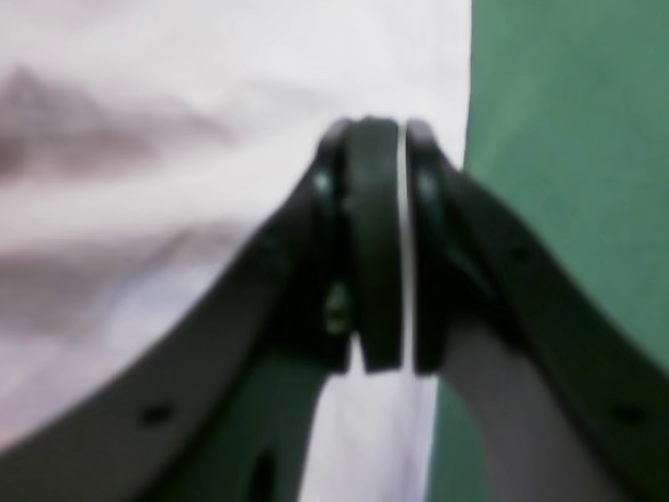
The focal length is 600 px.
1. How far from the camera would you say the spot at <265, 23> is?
17.9 cm
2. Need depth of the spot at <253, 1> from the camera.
18.0 cm
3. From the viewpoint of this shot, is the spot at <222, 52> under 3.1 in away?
no
